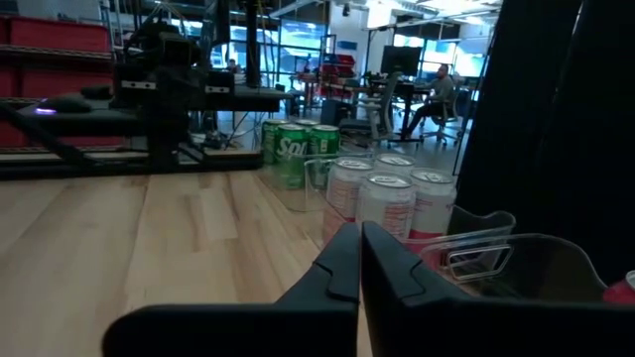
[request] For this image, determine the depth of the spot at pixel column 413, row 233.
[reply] 0.393m
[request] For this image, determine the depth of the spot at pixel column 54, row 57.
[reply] 2.194m
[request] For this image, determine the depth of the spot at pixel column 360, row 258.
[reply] 0.081m
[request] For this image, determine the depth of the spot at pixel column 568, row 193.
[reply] 1.068m
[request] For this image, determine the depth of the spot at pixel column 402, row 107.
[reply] 4.423m
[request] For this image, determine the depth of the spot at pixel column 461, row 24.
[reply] 4.539m
